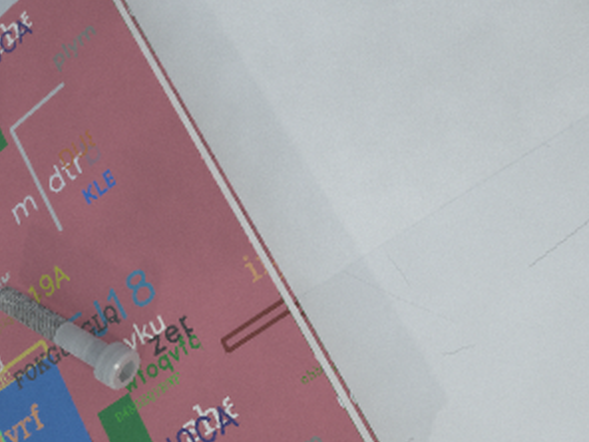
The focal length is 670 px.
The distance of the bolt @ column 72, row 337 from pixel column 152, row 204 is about 2 in.
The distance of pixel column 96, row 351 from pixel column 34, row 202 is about 3 in.
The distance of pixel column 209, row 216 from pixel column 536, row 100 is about 5 in.
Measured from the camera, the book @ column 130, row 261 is 10 in away.
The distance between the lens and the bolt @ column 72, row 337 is 9 in.
